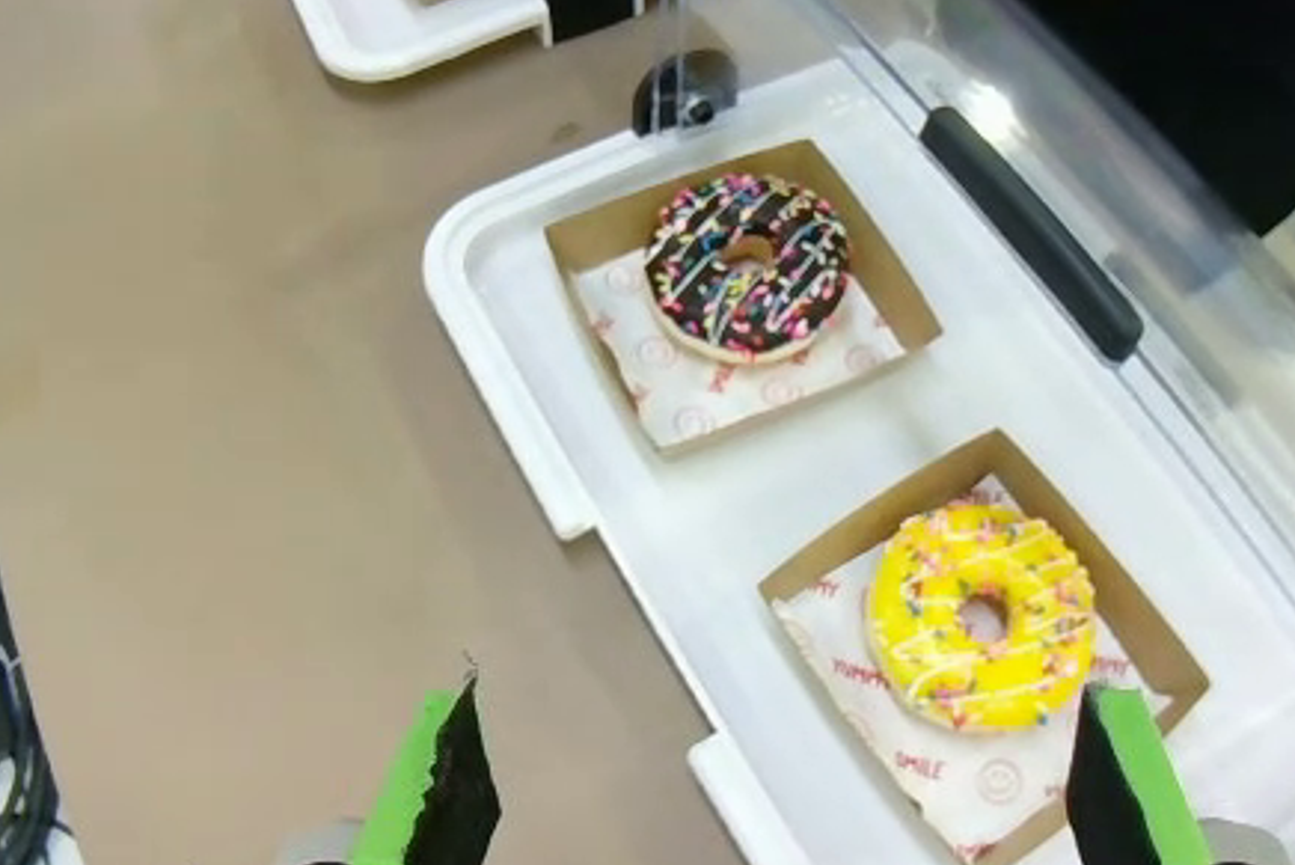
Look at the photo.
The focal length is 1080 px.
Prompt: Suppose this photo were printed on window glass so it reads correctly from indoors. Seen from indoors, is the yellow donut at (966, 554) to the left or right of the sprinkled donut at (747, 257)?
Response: right

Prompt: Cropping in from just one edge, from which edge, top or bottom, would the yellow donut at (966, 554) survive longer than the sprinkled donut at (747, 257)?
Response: top

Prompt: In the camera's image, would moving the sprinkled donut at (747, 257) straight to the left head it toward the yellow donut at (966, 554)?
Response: no

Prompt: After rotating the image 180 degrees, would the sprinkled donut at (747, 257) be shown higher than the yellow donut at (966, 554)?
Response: no

